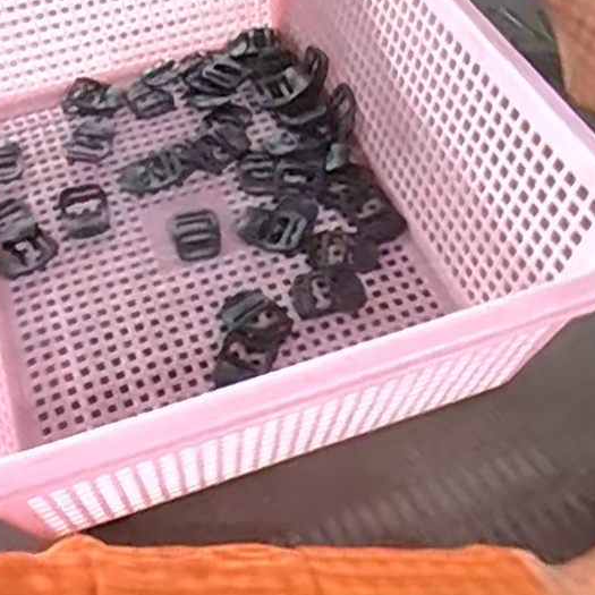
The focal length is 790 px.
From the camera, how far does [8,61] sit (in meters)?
0.54

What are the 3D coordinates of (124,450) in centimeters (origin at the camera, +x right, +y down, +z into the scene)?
(-5.7, 5.0, 25.6)

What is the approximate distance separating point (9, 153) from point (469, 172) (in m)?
0.31

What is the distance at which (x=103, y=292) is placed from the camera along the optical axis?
0.45 metres

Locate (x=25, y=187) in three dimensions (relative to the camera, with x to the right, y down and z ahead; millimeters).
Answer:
(-178, -72, 501)

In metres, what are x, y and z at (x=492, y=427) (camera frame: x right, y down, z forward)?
(0.096, 0.065, 0.406)

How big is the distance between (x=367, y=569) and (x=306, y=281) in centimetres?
20.2

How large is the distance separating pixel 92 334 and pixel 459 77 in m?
0.24

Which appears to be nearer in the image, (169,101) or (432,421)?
(432,421)

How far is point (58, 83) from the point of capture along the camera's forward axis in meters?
0.56

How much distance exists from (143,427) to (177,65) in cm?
38.2

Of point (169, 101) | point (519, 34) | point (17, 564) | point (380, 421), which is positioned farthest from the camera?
point (519, 34)

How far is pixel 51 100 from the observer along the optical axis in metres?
0.56

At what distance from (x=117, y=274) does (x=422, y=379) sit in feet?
0.62

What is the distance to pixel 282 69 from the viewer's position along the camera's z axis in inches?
21.77

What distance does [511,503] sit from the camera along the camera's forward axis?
0.38 m

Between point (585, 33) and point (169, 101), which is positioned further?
point (169, 101)

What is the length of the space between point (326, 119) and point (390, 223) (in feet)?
0.31

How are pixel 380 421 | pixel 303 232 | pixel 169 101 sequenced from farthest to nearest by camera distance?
pixel 169 101 > pixel 303 232 > pixel 380 421

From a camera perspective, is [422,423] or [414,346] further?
[422,423]

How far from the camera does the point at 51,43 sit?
54.5 centimetres

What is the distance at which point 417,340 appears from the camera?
0.28 m

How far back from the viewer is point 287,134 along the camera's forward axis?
1.721ft
